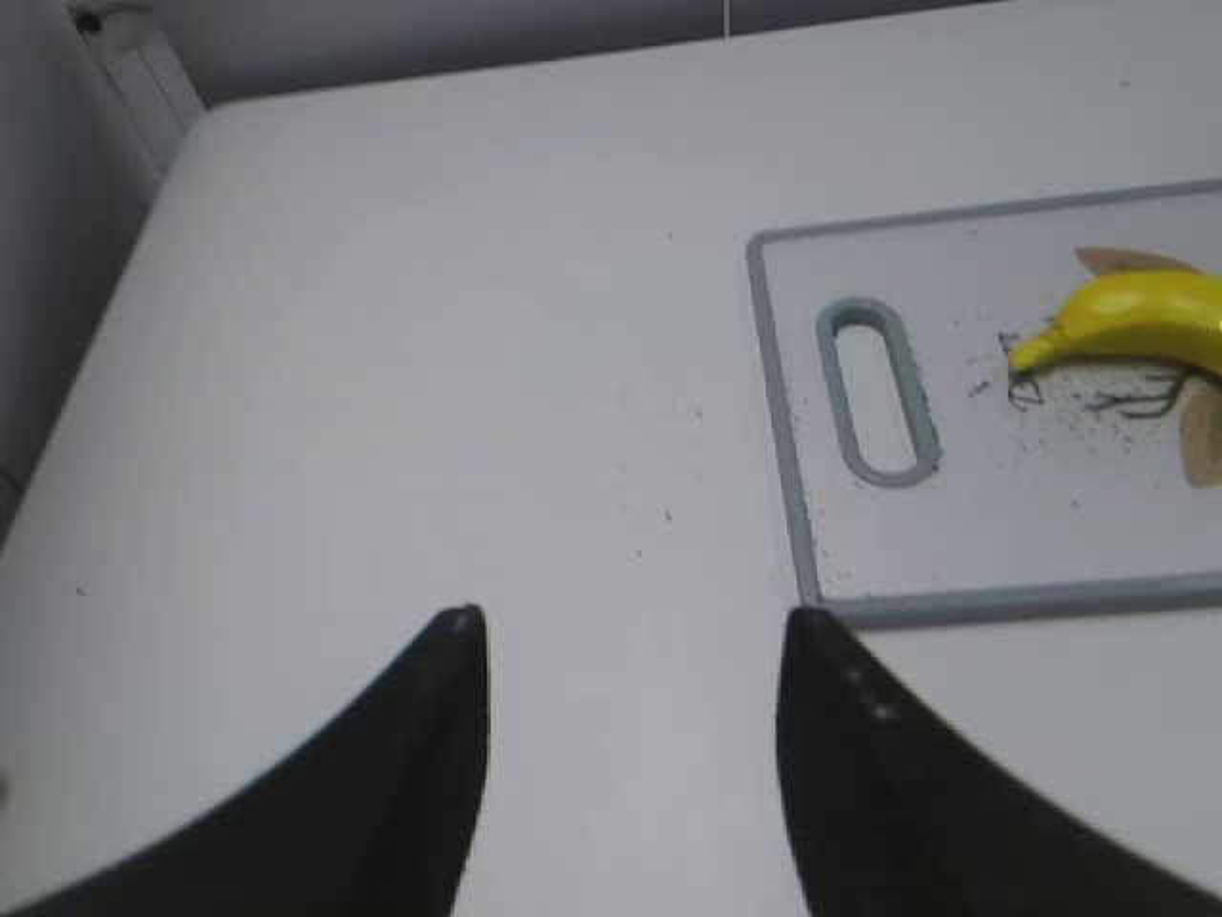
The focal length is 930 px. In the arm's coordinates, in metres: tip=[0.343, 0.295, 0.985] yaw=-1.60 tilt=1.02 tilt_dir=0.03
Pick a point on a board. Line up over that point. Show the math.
Board: pixel (783, 423)
Spot straight below the gripper: below the image
Error right in the image ~ 0.052 m
Error up in the image ~ 0.216 m
Image right, in the arm's axes = (cos(yaw), sin(yaw)) = (cos(-1.60), sin(-1.60)) = (-0.029, -1.000)
Image up, in the arm's axes = (-sin(yaw), cos(yaw)) = (1.000, -0.029)
Move = error right * image right + error up * image up = 0.052 * (-0.029, -1.000) + 0.216 * (1.000, -0.029) = (0.214, -0.058) m
New position = tip + move = (0.343, 0.295) + (0.214, -0.058) = (0.557, 0.237) m
Length of the move = sqrt(0.214**2 + (-0.058)**2) = 0.222 m
Lined up before the move (within 0.02 m)? 0.222 >= 0.02, so no
